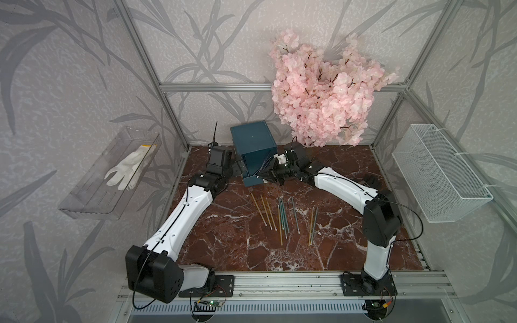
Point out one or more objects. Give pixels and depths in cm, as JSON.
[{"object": "green pencil beside yellow", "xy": [311, 240], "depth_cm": 86.0}, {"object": "green pencil bundle", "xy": [283, 213], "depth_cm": 93.7}, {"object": "pink blossom artificial tree", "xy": [321, 104], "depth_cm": 63.5}, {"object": "white glove", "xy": [129, 170], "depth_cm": 69.0}, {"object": "yellow pencil", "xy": [313, 208], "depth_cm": 96.0}]
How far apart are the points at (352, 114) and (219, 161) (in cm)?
46.7
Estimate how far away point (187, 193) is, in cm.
51.0
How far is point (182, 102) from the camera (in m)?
1.043
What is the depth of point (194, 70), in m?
0.918
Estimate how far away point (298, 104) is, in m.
0.739
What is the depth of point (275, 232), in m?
0.885
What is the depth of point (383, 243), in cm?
49.4
